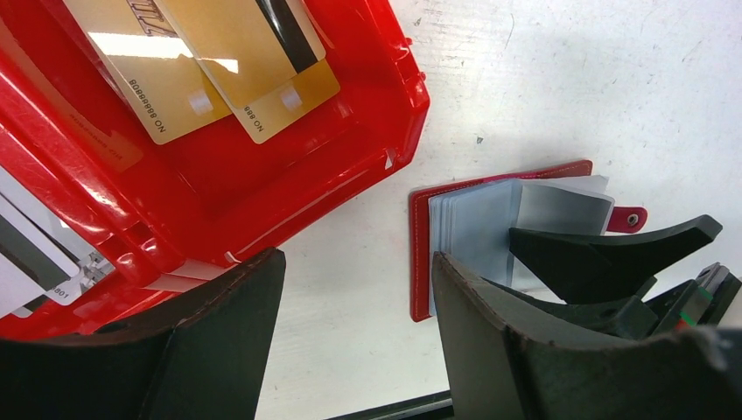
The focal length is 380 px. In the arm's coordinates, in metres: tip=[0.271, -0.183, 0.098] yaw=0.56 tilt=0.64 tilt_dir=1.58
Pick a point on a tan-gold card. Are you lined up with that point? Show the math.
Tan-gold card: at (176, 101)
Going straight down, the gripper lands at: (323, 215)
Offset right in the picture ≈ -0.062 m
Offset up in the picture ≈ 0.058 m
Picture right, in the arm's axes = (cos(yaw), sin(yaw)) = (cos(0.56), sin(0.56)) = (0.847, 0.531)
Picture up, in the arm's axes = (-sin(yaw), cos(yaw)) = (-0.531, 0.847)
Move = offset right × picture right + offset up × picture up = -0.062 × (0.847, 0.531) + 0.058 × (-0.531, 0.847) = (-0.083, 0.016) m
Target = tip + move = (0.271, -0.183) + (-0.083, 0.016) = (0.188, -0.167) m
Distance to move = √((-0.083)² + 0.016²) = 0.085 m
Lined up (within 0.02 m)? 0.085 ≥ 0.02, so no
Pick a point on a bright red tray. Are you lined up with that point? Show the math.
Bright red tray: at (207, 197)
Going straight down, the gripper lands at: (323, 215)
Offset right in the picture ≈ -0.055 m
Offset up in the picture ≈ 0.006 m
Picture right, in the arm's axes = (cos(yaw), sin(yaw)) = (cos(0.56), sin(0.56)) = (0.847, 0.531)
Picture up, in the arm's axes = (-sin(yaw), cos(yaw)) = (-0.531, 0.847)
Move = offset right × picture right + offset up × picture up = -0.055 × (0.847, 0.531) + 0.006 × (-0.531, 0.847) = (-0.050, -0.024) m
Target = tip + move = (0.271, -0.183) + (-0.050, -0.024) = (0.221, -0.207) m
Distance to move = √((-0.050)² + (-0.024)²) = 0.055 m
Lined up (within 0.02 m)? 0.055 ≥ 0.02, so no
